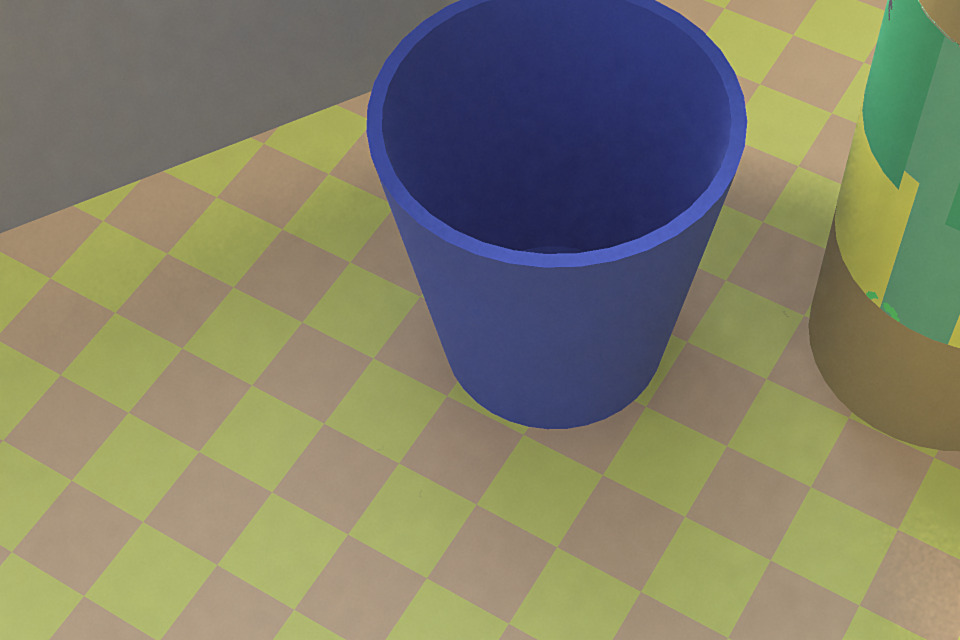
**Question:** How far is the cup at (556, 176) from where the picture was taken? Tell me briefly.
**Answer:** About 35.5cm from the camera.

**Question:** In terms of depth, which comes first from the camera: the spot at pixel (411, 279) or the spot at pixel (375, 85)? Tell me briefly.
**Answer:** The spot at pixel (375, 85) sits closer.

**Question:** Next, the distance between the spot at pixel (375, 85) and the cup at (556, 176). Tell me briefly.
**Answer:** Straight line: 6.5cm.

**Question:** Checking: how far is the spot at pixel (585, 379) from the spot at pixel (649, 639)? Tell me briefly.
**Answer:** Roughly 5.5cm in a straight line.

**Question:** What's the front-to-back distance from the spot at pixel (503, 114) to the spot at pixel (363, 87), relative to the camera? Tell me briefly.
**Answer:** 6.5cm farther.

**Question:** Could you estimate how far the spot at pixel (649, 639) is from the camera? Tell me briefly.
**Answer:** Somewhere near 31.9cm.

